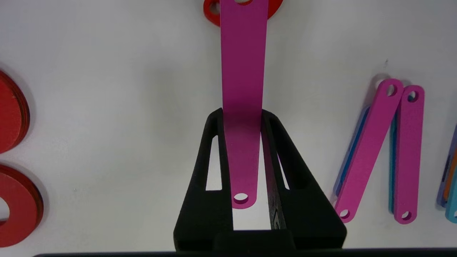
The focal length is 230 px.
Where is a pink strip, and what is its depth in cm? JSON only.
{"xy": [243, 18], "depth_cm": 9.9}
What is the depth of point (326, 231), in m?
0.07
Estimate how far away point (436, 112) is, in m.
0.20
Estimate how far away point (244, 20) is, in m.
0.10
